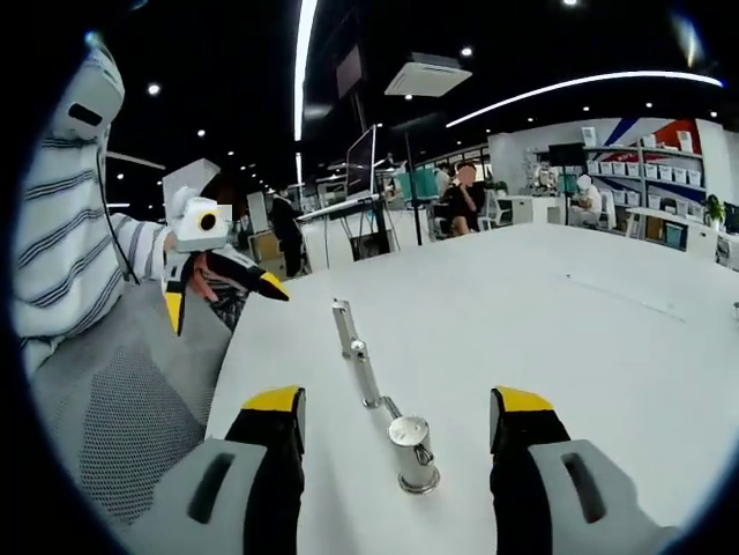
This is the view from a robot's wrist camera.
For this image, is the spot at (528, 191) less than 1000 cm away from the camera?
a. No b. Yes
b
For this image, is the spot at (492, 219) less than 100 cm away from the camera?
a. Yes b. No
b
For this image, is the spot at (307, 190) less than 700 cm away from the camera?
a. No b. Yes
b
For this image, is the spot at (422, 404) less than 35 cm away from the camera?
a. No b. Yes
b
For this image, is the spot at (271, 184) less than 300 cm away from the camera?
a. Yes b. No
b
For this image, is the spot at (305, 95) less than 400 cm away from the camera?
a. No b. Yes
b
